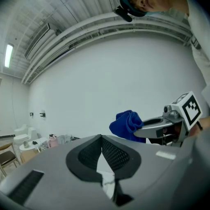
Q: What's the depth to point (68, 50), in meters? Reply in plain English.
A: Point (68, 50) sits about 1.019 m away.
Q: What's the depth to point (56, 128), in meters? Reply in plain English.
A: Point (56, 128) sits about 1.091 m away.
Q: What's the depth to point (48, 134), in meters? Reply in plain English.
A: Point (48, 134) sits about 1.175 m away.
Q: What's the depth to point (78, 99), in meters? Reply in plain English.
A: Point (78, 99) sits about 0.976 m away.
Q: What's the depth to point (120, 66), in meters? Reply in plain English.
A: Point (120, 66) sits about 0.837 m away.
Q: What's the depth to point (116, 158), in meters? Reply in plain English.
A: Point (116, 158) sits about 0.065 m away.
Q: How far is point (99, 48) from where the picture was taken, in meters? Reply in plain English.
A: That's 0.943 m.
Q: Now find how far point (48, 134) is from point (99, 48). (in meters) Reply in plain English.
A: They're about 2.372 m apart.
